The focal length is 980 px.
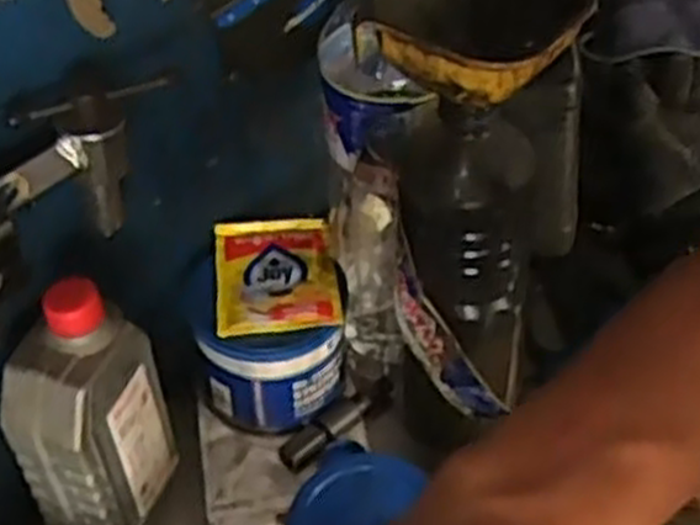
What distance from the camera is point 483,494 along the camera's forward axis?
11.61 inches

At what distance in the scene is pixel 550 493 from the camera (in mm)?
295

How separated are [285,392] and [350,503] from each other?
81mm

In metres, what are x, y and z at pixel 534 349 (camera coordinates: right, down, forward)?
(0.132, 0.062, 0.715)

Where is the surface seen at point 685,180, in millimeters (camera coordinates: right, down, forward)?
(240, -59, 708)

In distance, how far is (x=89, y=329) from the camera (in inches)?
20.64

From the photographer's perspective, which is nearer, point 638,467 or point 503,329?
point 638,467

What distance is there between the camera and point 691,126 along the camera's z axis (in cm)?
72.1

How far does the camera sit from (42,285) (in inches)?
20.98

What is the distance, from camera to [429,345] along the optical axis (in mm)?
558

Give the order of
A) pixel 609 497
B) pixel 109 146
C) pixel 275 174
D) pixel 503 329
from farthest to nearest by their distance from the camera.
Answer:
pixel 275 174 > pixel 503 329 > pixel 109 146 > pixel 609 497

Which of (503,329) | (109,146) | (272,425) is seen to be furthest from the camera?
(272,425)

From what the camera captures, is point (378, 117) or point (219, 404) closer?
point (378, 117)

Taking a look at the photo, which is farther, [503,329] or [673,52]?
[673,52]

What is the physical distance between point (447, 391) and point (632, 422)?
25.9 cm

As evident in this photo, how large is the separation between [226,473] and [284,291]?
12.5 centimetres

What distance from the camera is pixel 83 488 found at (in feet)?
1.80

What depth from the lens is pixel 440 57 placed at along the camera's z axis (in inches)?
17.30

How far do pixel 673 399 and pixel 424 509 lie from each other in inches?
3.70

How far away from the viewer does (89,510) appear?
1.850 feet

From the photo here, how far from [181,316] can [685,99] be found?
41.3 cm

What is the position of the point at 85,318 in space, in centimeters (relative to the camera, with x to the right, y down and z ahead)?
(-14.1, 3.0, 52.2)

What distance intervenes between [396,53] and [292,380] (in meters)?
0.25
